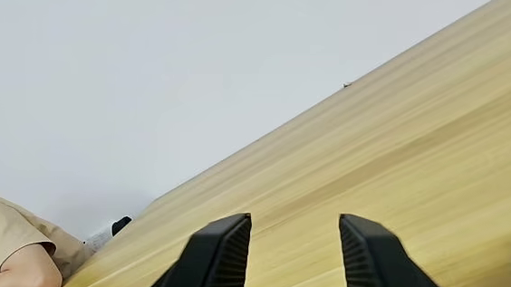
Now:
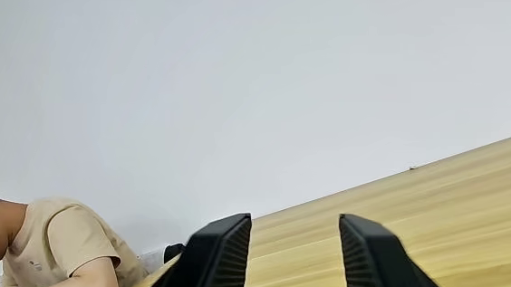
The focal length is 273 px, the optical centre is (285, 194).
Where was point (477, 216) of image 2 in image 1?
[402, 108]
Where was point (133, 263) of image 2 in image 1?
[76, 247]
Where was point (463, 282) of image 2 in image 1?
[386, 165]
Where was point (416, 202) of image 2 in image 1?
[348, 114]
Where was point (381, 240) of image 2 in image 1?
on the gripper
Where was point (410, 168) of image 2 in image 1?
[345, 86]
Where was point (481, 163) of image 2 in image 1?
[407, 64]
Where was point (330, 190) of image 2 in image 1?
[269, 126]
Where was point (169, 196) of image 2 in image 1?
[97, 168]
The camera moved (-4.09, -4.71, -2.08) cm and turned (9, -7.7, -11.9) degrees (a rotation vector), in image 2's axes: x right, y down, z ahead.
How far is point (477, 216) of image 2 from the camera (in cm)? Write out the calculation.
Same point in image 1: (402, 108)
Lens distortion: small
Without the rotation = (402, 108) rotated by (-9, 7.7, 11.9) degrees = (456, 179)
Parallax in y = 179 − 216 = -37 px
Pixels from centre = 179 − 194 = -15 px
Depth = (focal length × move down − pixels from centre × move ahead) / parallax = (273 × (-4.71) − (-15) × (-2.08)) / (-37) = (-1285.83 − 31.2) / (-37) = -1317.03 / (-37) = 35.6 cm
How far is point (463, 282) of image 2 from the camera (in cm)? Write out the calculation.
Same point in image 1: (386, 165)
Lens distortion: small
Without the rotation = (386, 165) rotated by (-9, 7.7, 11.9) degrees = (430, 234)
Parallax in y = 234 − 282 = -48 px
Pixels from centre = 234 − 194 = 40 px
Depth = (focal length × move down − pixels from centre × move ahead) / parallax = (273 × (-4.71) − 40 × (-2.08)) / (-48) = (-1285.83 − (-83.2)) / (-48) = -1202.63 / (-48) = 25.1 cm
